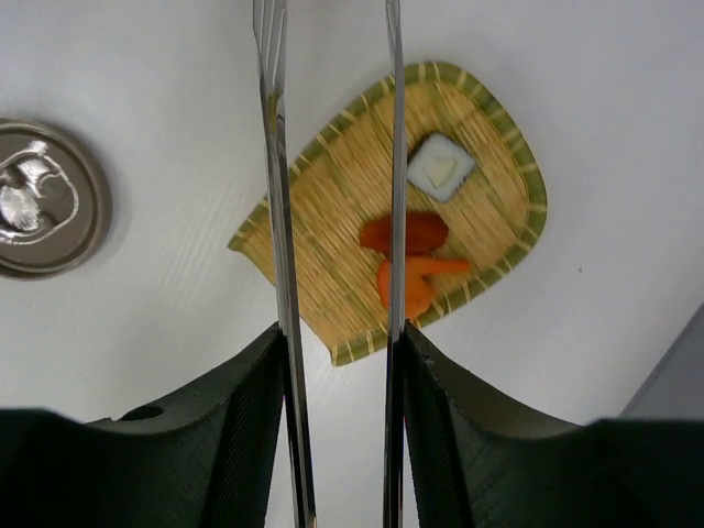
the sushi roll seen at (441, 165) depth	0.305 metres
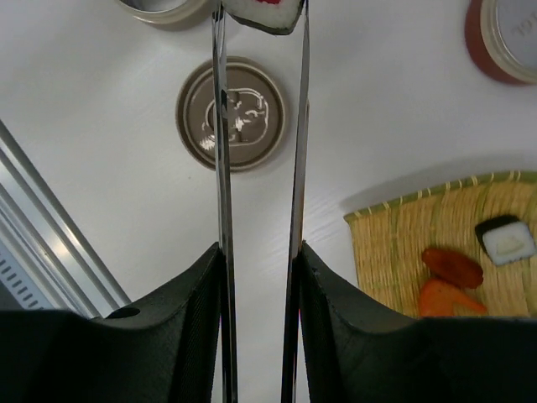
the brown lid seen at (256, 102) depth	0.339 metres
